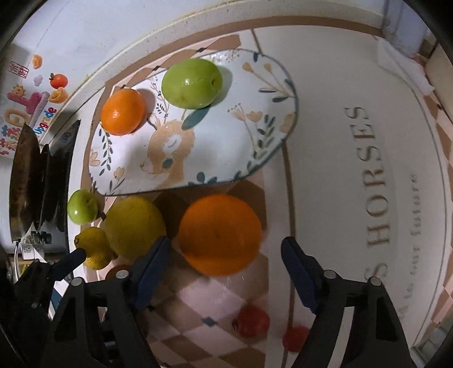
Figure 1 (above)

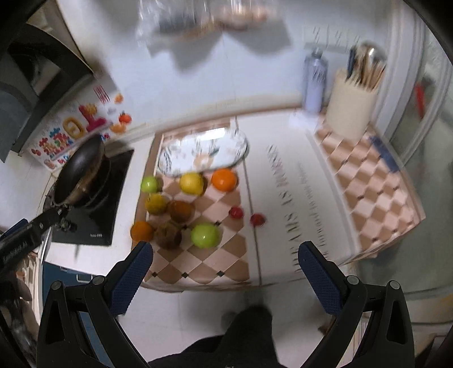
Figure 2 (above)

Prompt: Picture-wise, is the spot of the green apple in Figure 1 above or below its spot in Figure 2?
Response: above

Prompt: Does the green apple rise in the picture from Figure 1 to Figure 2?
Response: no

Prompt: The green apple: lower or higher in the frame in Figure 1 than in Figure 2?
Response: higher

